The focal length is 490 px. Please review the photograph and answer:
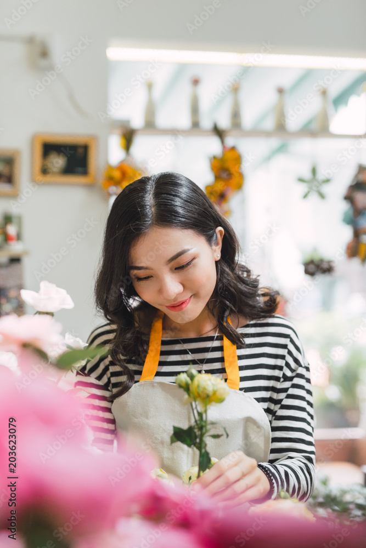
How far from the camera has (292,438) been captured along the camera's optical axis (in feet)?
3.49

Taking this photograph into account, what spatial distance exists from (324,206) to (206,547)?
2862 millimetres

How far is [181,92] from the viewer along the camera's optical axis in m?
3.27

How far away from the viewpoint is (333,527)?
23 centimetres

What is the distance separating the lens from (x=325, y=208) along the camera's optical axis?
9.57 ft

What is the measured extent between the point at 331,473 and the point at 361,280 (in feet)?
3.67

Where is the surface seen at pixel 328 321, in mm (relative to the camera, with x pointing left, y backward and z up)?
(-874, -2914, -288)

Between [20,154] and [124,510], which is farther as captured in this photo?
[20,154]

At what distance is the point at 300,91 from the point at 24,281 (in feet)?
6.99

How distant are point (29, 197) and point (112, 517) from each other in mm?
2527

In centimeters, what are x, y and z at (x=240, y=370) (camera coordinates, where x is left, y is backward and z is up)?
(-14, -116, -23)

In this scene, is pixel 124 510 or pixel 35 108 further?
pixel 35 108

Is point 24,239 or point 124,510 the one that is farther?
point 24,239

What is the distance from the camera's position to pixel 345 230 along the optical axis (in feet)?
9.71

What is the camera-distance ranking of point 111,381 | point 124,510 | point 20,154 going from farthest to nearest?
point 20,154
point 111,381
point 124,510

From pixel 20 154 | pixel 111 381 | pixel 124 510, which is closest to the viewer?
pixel 124 510

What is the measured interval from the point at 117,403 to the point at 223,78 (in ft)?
8.67

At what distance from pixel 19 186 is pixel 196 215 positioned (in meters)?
1.76

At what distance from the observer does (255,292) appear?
1.25 metres

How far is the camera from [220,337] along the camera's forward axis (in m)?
1.21

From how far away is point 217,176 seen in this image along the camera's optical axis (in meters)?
2.44

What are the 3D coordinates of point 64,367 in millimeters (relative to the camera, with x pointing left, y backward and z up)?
(89, -367, -71)

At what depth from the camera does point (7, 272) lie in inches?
99.4
